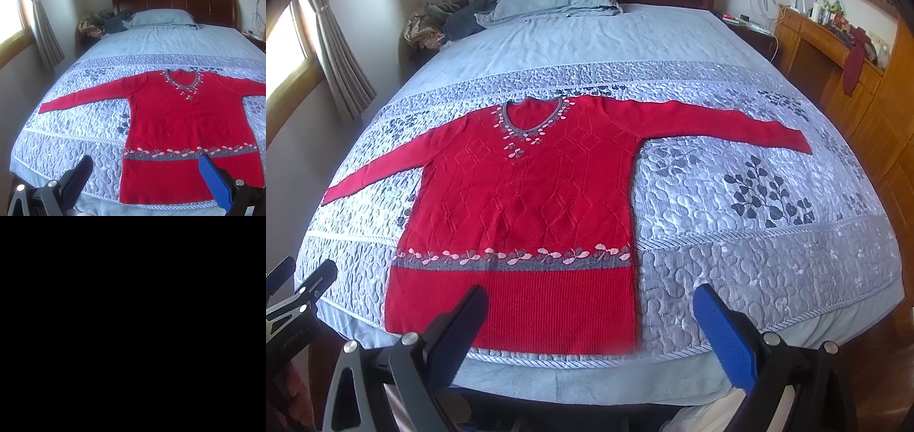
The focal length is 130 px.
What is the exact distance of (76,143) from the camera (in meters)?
0.374

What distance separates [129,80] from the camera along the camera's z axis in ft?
1.956

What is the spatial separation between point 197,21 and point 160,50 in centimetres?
118.8

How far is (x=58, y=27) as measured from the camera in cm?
122.9

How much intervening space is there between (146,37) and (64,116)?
96.8cm

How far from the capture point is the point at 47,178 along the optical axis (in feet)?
0.994

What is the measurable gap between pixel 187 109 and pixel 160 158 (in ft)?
0.658

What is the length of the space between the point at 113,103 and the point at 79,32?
176.4cm

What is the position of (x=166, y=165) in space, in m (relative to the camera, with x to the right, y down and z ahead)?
(0.080, 0.138, 0.288)

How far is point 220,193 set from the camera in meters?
0.061

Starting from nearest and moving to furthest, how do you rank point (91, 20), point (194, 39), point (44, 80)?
point (194, 39)
point (44, 80)
point (91, 20)

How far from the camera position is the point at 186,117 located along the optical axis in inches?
15.32

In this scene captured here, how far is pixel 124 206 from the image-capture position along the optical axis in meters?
0.249

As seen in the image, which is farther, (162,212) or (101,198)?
(101,198)

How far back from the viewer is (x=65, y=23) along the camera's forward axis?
1310 mm

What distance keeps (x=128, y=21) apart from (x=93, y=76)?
103.1 centimetres

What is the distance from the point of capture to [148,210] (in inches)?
9.23

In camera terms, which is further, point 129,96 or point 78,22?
point 78,22

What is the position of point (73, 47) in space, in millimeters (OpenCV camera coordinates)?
(-859, -859, 1577)

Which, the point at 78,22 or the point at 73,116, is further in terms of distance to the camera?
the point at 78,22

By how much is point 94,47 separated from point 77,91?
2.410 ft

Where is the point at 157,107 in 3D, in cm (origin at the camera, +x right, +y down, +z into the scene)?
(8.3, -0.2, 44.4)

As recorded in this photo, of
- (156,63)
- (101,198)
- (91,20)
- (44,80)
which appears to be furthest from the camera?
(91,20)
